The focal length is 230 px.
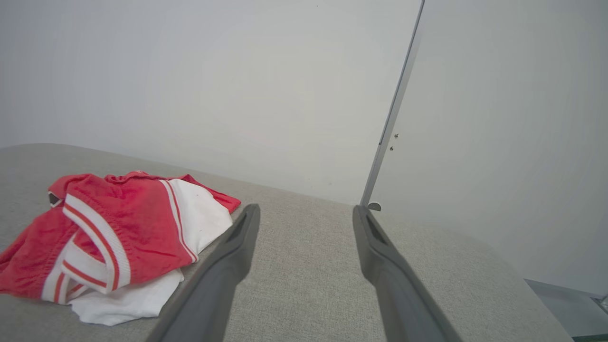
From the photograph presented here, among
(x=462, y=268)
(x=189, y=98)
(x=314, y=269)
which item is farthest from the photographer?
(x=189, y=98)

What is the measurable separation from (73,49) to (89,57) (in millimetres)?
54

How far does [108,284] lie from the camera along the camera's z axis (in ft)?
0.596

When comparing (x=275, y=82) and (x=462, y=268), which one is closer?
(x=462, y=268)

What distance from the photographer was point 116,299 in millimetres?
201

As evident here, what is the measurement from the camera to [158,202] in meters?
0.242

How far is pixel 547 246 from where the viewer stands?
28.31 inches

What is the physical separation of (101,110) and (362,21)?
0.788m

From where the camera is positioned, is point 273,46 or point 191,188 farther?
point 273,46

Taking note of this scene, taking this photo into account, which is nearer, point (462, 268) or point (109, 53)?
point (462, 268)

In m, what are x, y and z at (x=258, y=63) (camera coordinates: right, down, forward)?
(-0.114, -0.314, 0.581)

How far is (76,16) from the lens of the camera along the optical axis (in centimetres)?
58.9

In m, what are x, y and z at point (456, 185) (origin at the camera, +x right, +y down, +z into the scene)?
(0.458, -0.012, 0.693)

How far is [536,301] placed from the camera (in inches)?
12.79

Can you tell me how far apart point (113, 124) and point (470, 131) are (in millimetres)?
1056

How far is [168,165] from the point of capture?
20.12 inches

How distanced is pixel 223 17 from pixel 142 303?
2.041ft

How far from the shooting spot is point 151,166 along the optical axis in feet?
1.577

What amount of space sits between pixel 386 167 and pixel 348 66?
1.017ft

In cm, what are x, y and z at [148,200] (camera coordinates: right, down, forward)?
(-15.5, 1.2, 23.1)

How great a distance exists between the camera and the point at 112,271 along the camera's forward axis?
182 mm

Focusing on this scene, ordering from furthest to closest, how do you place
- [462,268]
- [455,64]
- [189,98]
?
[189,98], [455,64], [462,268]

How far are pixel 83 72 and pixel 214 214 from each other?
0.742 metres
